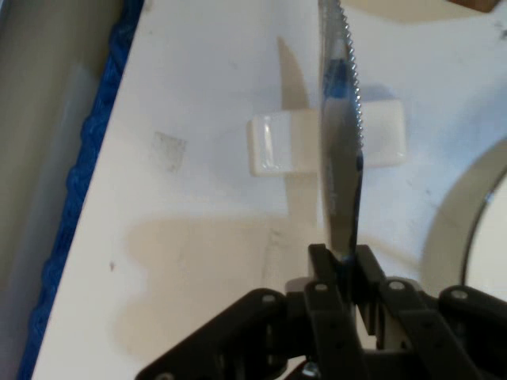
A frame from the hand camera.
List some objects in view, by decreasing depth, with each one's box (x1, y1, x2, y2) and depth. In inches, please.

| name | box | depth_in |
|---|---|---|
| white rectangular block | [247, 100, 406, 177] | 9.5 |
| white round plate | [465, 173, 507, 301] | 8.5 |

